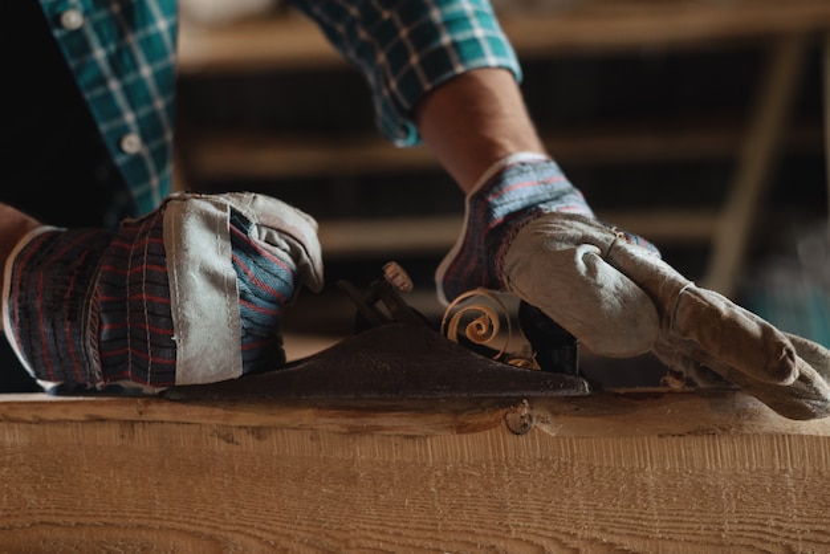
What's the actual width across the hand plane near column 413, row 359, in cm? 7.0 centimeters.
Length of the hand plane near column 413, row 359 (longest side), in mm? 227 millimeters.
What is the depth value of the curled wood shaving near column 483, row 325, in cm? 69.1 centimeters.
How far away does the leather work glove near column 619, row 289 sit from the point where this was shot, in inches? 25.1 inches.
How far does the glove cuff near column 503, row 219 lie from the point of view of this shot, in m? 0.710 meters.
